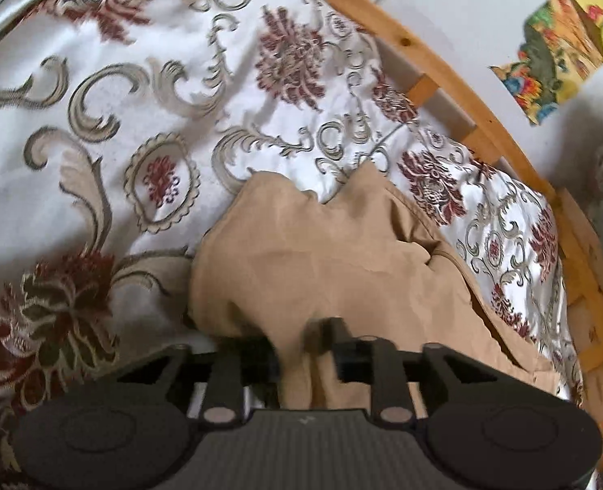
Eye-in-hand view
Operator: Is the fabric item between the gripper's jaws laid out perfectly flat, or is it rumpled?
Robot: The fabric item is rumpled, with visible folds and raised creases.
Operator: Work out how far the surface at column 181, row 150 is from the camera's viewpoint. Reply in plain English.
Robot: 21 cm or so.
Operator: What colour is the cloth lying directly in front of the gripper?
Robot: The cloth is tan.
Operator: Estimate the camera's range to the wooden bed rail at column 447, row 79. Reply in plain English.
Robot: Its depth is about 56 cm.
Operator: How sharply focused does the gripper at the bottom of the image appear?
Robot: Slightly blurred and out of focus.
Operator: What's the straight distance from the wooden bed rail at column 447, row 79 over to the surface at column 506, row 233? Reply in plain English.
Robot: Roughly 37 cm.
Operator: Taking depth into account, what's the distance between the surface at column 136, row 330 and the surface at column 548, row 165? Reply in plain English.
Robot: approx 107 cm
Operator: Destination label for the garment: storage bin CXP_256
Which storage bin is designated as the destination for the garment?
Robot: The designated destination is storage bin CXP_256.
